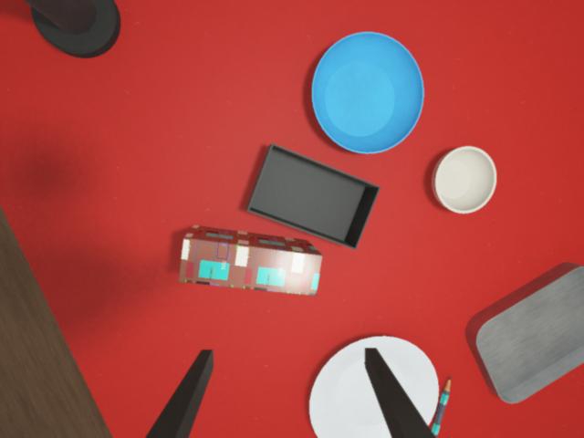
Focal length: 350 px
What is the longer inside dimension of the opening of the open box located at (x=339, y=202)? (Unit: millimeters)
approx. 144 mm

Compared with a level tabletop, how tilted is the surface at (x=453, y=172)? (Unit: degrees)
approx. 0 deg

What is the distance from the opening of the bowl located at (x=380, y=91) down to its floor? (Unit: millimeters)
approx. 32 mm

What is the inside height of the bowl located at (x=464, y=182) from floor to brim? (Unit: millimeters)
approx. 29 mm

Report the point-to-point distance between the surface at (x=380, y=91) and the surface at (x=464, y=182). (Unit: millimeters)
approx. 181 mm

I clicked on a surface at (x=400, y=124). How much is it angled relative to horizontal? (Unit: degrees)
approx. 51 deg

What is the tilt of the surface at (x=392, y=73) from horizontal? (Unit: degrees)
approx. 42 deg

